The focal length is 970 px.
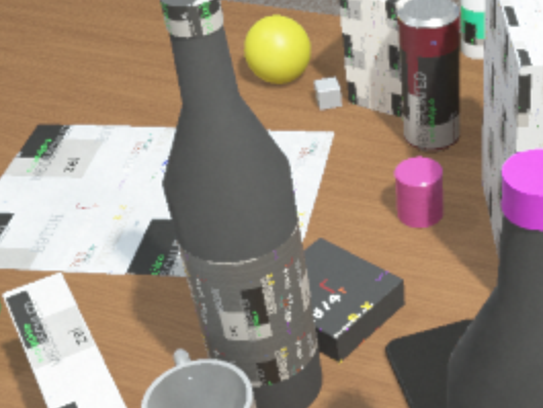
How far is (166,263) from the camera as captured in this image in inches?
32.42

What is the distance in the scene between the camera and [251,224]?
22.34 inches

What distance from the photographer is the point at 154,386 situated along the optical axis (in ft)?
2.004

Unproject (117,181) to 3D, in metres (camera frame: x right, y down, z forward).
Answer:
(-0.138, -0.019, 0.924)

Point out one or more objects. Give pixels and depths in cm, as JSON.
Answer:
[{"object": "bottle", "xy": [236, 216], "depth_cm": 56.2}]

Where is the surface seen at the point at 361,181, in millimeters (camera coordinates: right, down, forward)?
(81, -20, 879)

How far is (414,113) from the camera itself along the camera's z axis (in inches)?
34.51

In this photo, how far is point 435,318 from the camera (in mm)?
730

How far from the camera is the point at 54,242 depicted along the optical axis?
0.864 metres

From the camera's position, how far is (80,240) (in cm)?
86.2

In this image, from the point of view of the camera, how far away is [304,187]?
882 mm
